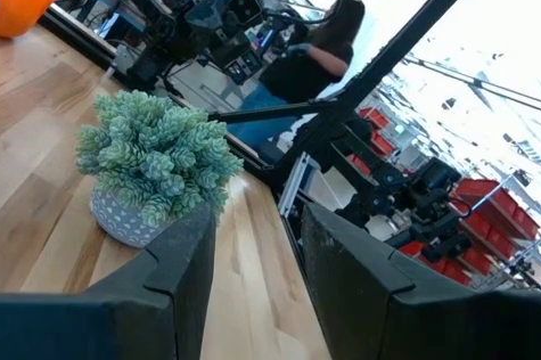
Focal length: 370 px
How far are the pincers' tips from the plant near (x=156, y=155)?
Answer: roughly 20.1 cm
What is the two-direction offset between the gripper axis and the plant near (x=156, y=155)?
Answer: left by 6.9 cm, then down by 4.4 cm
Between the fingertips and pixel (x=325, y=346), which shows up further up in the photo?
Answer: the fingertips
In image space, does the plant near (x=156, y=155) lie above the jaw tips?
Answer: yes
